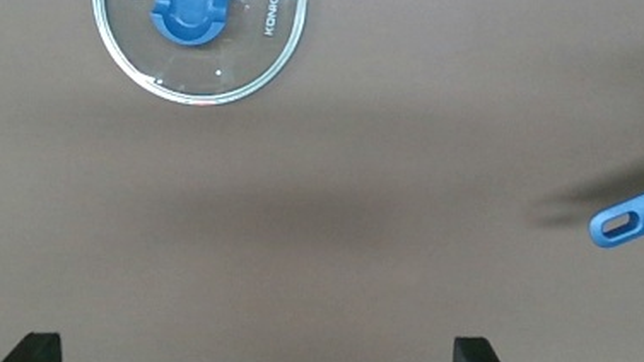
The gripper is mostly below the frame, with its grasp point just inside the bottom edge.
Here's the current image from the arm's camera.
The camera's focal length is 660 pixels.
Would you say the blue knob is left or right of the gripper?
Left, I think.
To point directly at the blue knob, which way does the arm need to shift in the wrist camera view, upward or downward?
Go up to aim at the blue knob.
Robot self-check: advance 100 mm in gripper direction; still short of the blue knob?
Yes.
